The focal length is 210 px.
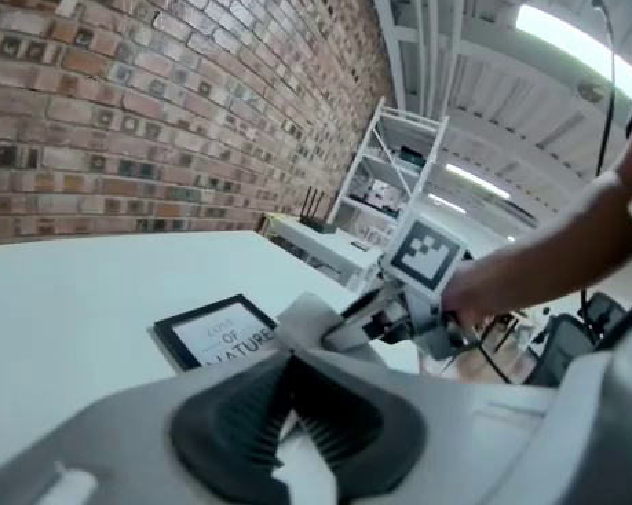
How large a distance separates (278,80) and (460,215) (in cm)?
476.8

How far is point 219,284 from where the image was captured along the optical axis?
1.129 feet

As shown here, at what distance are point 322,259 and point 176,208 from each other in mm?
716

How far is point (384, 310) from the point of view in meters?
0.222

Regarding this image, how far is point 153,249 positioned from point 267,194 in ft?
2.749

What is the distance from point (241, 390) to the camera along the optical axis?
0.064 meters

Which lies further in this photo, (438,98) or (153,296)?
(438,98)

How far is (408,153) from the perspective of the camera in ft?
5.653

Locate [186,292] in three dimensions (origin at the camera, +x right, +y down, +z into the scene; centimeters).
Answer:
(-20.0, 6.5, 28.1)

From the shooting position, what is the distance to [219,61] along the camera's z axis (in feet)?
1.590

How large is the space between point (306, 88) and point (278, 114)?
24.9 cm

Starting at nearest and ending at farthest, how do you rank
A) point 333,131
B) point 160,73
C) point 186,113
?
point 160,73, point 186,113, point 333,131

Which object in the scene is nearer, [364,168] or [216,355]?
[216,355]

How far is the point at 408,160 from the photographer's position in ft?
5.651

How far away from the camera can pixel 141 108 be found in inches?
14.61

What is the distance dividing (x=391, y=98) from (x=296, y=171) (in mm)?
1965

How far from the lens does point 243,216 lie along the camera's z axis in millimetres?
1007

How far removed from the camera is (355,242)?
1.477 meters

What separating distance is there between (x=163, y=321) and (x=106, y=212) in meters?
0.523

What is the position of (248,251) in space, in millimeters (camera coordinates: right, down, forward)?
(-182, -3, 538)

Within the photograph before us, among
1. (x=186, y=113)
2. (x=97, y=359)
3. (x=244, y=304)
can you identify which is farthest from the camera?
(x=186, y=113)

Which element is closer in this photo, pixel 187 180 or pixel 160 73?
pixel 160 73

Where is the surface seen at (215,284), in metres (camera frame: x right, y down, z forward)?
(-0.178, 0.058, 0.338)
